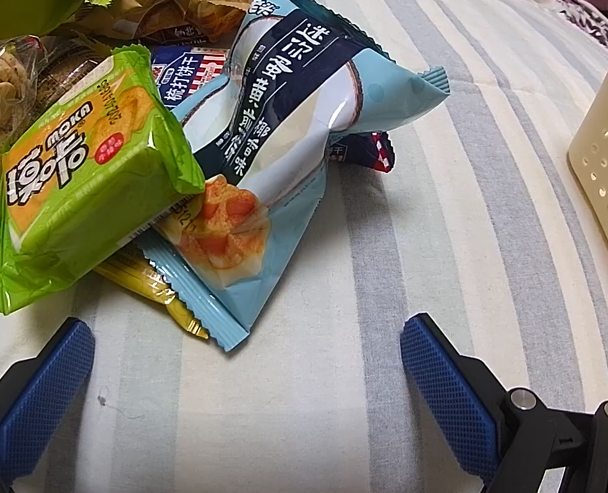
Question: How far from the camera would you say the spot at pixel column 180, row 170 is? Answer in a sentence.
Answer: From the lens, the spot at pixel column 180, row 170 is about 8.6 cm away.

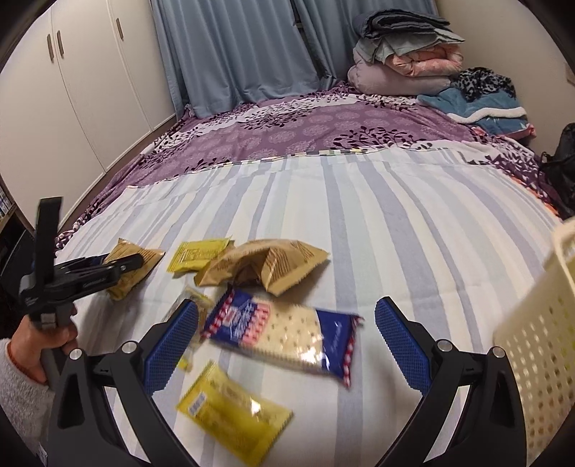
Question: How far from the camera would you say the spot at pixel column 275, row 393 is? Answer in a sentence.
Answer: From the lens, the spot at pixel column 275, row 393 is about 13.2 cm away.

